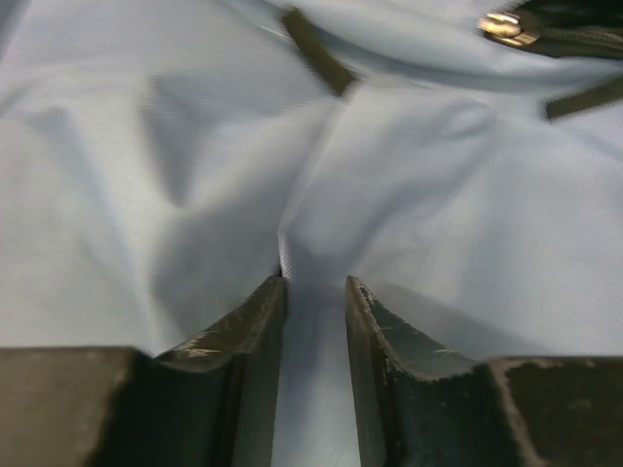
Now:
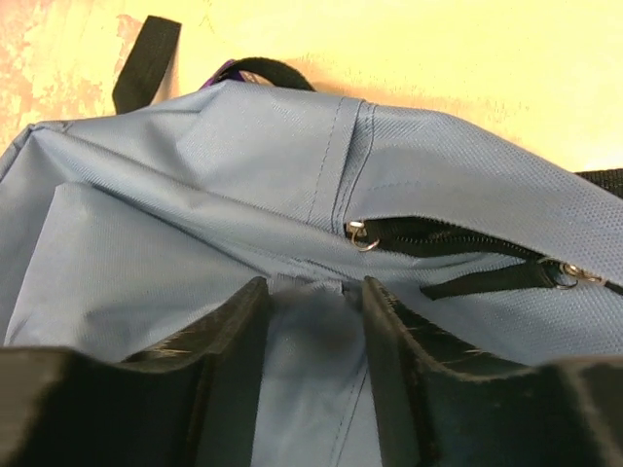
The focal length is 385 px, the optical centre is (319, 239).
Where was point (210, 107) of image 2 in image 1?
out of view
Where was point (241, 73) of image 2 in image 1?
out of view
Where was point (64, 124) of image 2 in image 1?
out of view
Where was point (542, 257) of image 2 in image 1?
out of view
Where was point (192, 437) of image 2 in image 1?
on the gripper
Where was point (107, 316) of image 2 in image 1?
[174, 107]
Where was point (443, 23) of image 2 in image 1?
out of view
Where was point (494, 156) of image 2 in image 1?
out of view
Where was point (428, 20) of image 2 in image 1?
out of view
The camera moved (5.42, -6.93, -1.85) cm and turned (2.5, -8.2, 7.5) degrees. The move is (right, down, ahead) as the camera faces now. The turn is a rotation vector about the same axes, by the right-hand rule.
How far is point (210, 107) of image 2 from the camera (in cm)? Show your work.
Match in image 1: out of view, so can't triangulate
Depth by eye ~ 18.2 cm
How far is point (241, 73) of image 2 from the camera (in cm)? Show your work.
Match in image 1: out of view, so can't triangulate
Depth by eye ~ 20.7 cm
